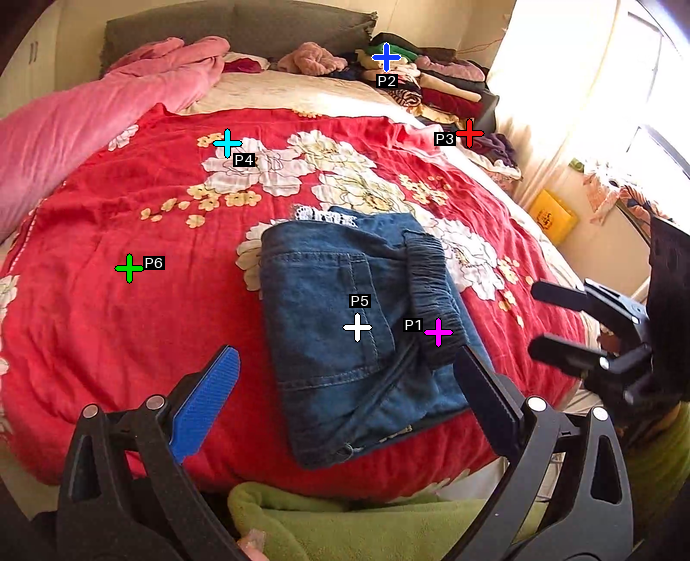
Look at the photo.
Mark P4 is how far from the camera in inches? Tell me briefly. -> Its depth is about 14.0 inches.
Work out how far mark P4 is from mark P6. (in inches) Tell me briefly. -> The distance is about 10.1 inches.
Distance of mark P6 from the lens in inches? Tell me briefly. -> 7.8 inches.
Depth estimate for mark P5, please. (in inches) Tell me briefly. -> Roughly 7.0 inches.
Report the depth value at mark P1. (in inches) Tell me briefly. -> Looks like 6.6 inches.
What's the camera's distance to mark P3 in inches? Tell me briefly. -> I'd estimate 57.9 inches.
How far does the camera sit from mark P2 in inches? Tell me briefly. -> Looks like 51.5 inches.
